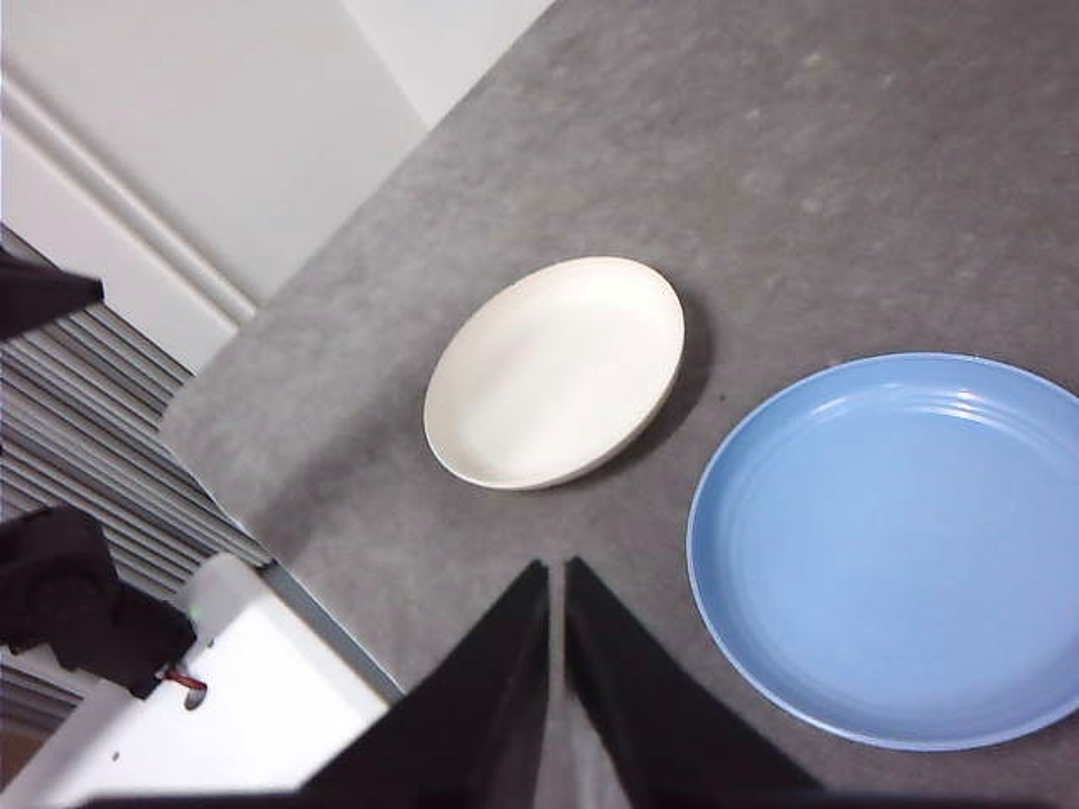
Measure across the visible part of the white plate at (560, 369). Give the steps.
Real size ≈ 19.4 cm
Edge pixels: (455, 473), (656, 273)
Apparent size = sqrt((656 - 455)^2 + (473 - 273)^2) = 284 px
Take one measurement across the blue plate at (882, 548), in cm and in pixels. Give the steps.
Real size ≈ 19.3 cm
Edge pixels: (883, 356), (883, 745)
Apparent size = 745 - 356 = 389 px
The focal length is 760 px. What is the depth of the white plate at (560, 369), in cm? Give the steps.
Distance = focal length * real size / apparent size = 760 * 19.4 / 284 = 51.9 cm
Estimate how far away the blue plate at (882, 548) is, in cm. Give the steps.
Distance = focal length * real size / apparent size = 760 * 19.3 / 389 = 37.7 cm
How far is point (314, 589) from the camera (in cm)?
53.5
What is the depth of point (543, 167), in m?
0.716
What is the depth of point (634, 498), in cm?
45.6
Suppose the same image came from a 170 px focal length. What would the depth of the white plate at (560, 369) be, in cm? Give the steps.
Distance = focal length * real size / apparent size = 170 * 19.4 / 284 = 11.6 cm
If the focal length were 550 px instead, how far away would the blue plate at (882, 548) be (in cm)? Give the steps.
Distance = focal length * real size / apparent size = 550 * 19.3 / 389 = 27.3 cm
